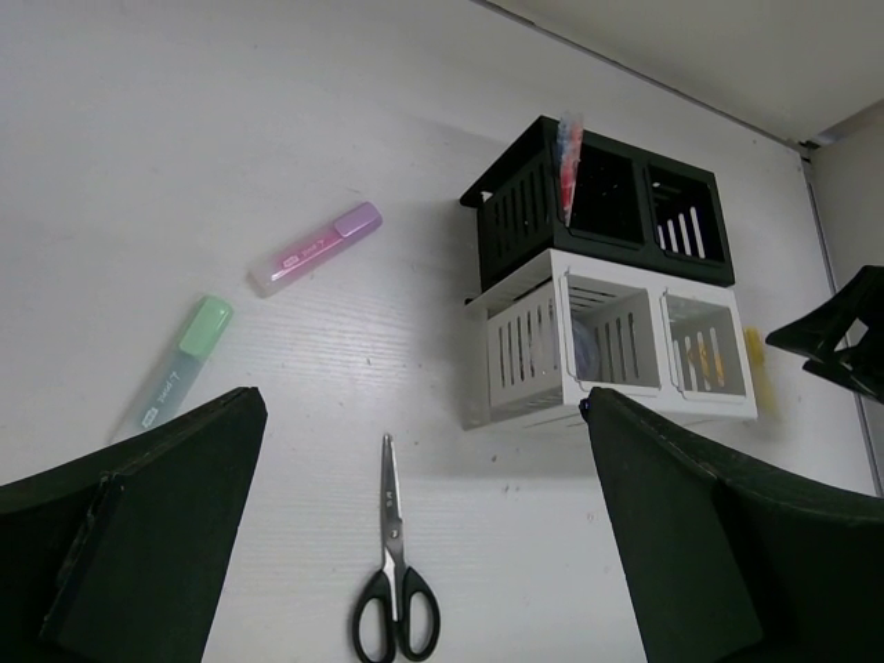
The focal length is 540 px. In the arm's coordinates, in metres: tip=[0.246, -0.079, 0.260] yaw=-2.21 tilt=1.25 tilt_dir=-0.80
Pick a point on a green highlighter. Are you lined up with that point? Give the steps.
Green highlighter: pixel (160, 397)
Spot straight below the gripper: (275, 473)
Error right in the image ≈ -0.077 m
Error up in the image ≈ 0.043 m
Image right, in the arm's axes = (cos(yaw), sin(yaw)) = (cos(-2.21), sin(-2.21)) = (-0.597, -0.803)
Image up, in the arm's axes = (-sin(yaw), cos(yaw)) = (0.803, -0.597)
Move = error right × image right + error up × image up = -0.077 × (-0.597, -0.803) + 0.043 × (0.803, -0.597) = (0.080, 0.036) m
Goal = tip + move = (0.246, -0.079) + (0.080, 0.036) = (0.326, -0.043) m
Distance to move = √(0.080² + 0.036²) = 0.088 m
Lined up (within 0.02 m)? 0.088 ≥ 0.02, so no
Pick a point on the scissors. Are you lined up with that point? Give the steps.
Scissors: pixel (394, 586)
Spot straight below the gripper: (275, 473)
Error right in the image ≈ 0.087 m
Error up in the image ≈ -0.076 m
Image right, in the arm's axes = (cos(yaw), sin(yaw)) = (cos(-2.21), sin(-2.21)) = (-0.597, -0.803)
Image up, in the arm's axes = (-sin(yaw), cos(yaw)) = (0.803, -0.597)
Move = error right × image right + error up × image up = 0.087 × (-0.597, -0.803) + (-0.076) × (0.803, -0.597) = (-0.113, -0.024) m
Goal = tip + move = (0.246, -0.079) + (-0.113, -0.024) = (0.133, -0.103) m
Distance to move = √((-0.113)² + (-0.024)²) = 0.116 m
Lined up (within 0.02 m)? 0.116 ≥ 0.02, so no
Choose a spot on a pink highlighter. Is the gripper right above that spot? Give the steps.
Pink highlighter: pixel (290, 263)
Spot straight below the gripper: (275, 473)
Error right in the image ≈ -0.005 m, after correcting for the viewing angle (in raw pixels, the point is right of the landing spot)
Error up in the image ≈ 0.149 m
Image right, in the arm's axes = (cos(yaw), sin(yaw)) = (cos(-2.21), sin(-2.21)) = (-0.597, -0.803)
Image up, in the arm's axes = (-sin(yaw), cos(yaw)) = (0.803, -0.597)
Move = error right × image right + error up × image up = -0.005 × (-0.597, -0.803) + 0.149 × (0.803, -0.597) = (0.123, -0.085) m
Goal = tip + move = (0.246, -0.079) + (0.123, -0.085) = (0.369, -0.164) m
Distance to move = √(0.123² + (-0.085)²) = 0.150 m
Lined up (within 0.02 m)? 0.150 ≥ 0.02, so no
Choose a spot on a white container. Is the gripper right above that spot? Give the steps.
White container: pixel (667, 332)
Spot straight below the gripper: (275, 473)
Error right in the image ≈ 0.245 m
Error up in the image ≈ 0.096 m
Image right, in the arm's axes = (cos(yaw), sin(yaw)) = (cos(-2.21), sin(-2.21)) = (-0.597, -0.803)
Image up, in the arm's axes = (-sin(yaw), cos(yaw)) = (0.803, -0.597)
Move = error right × image right + error up × image up = 0.245 × (-0.597, -0.803) + 0.096 × (0.803, -0.597) = (-0.069, -0.254) m
Goal = tip + move = (0.246, -0.079) + (-0.069, -0.254) = (0.177, -0.333) m
Distance to move = √((-0.069)² + (-0.254)²) = 0.263 m
Lined up (within 0.02 m)? 0.263 ≥ 0.02, so no
